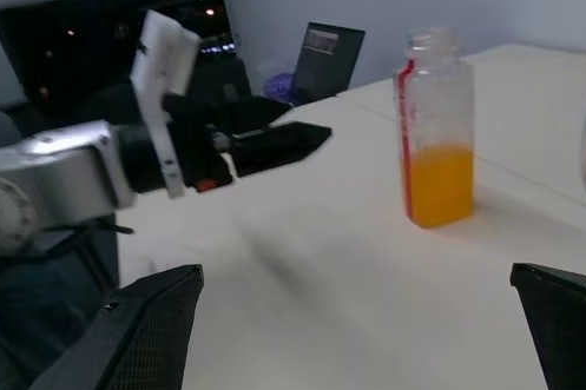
[INFO] the bottle near [436, 81] width (cm): 5.8
[INFO] the bottle near [436, 81] distance from viewpoint (cm): 34.2
[INFO] the bottle near [436, 81] long side (cm): 15.8
